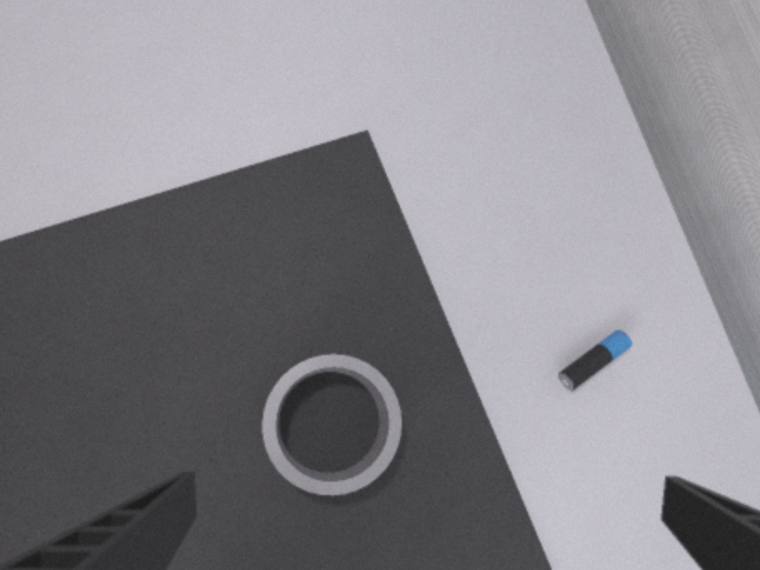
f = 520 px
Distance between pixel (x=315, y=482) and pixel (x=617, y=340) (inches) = 10.5
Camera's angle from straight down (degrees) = 16
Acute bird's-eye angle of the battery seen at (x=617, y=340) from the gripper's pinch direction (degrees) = 35
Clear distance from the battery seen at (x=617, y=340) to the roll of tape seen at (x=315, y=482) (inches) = 5.6
